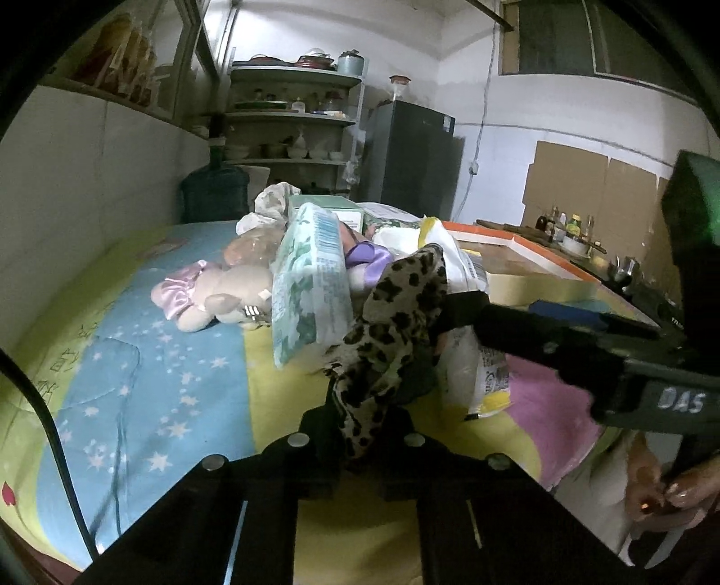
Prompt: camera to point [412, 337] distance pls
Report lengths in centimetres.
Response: 9.5cm

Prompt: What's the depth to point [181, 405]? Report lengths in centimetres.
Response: 11.3cm

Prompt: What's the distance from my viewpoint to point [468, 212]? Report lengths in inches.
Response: 79.6in

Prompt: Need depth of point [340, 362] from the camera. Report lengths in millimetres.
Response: 93mm

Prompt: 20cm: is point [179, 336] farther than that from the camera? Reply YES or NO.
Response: NO

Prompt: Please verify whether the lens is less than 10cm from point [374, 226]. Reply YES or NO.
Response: NO

